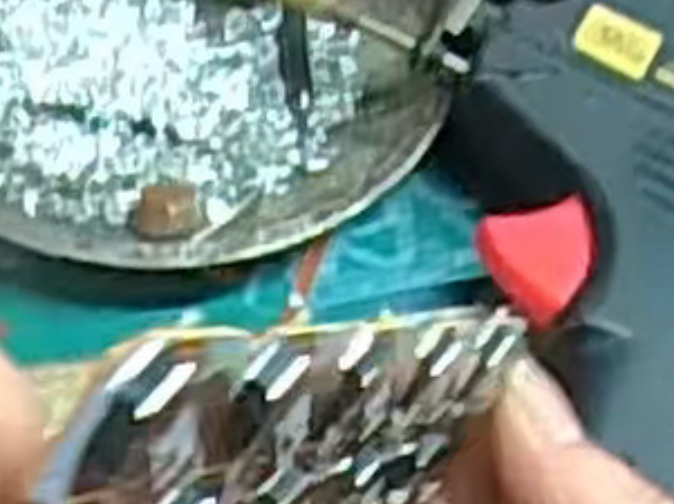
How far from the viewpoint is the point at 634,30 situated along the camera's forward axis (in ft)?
1.247

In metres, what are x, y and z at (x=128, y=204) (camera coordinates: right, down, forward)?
(-0.048, -0.011, 0.383)

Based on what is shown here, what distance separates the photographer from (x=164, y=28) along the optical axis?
1.334 ft

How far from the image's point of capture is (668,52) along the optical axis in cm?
38.1

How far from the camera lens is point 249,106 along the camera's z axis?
1.312 ft

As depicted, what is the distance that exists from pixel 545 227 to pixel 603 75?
0.039m

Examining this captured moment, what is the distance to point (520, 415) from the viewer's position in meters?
0.267

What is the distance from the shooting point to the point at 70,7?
40.9cm

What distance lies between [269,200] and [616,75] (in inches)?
3.24

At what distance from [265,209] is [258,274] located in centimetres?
1.6

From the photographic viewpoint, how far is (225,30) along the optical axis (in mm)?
410

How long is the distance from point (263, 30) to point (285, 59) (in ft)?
0.035

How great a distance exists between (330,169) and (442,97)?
31 millimetres

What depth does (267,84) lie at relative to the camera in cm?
40.5

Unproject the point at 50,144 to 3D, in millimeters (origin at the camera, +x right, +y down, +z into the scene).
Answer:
(-67, -25, 386)

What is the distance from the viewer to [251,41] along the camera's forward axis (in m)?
0.410

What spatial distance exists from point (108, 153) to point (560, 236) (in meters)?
0.105

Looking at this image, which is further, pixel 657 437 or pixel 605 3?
pixel 605 3

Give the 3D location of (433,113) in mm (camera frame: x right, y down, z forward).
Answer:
(22, -32, 387)
